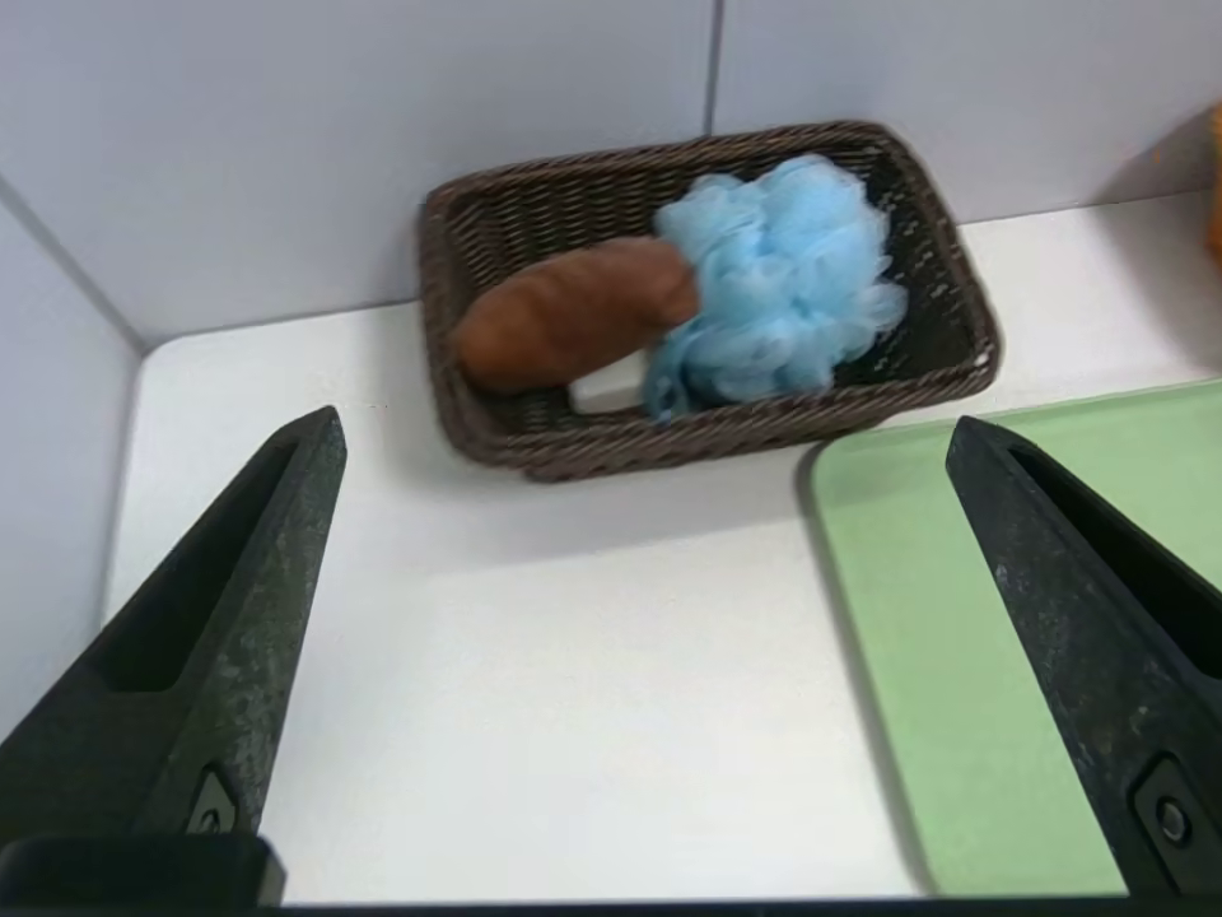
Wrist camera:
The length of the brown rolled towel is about 0.133 m.
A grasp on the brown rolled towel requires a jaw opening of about 0.065 m.
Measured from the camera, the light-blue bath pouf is 0.442 m away.
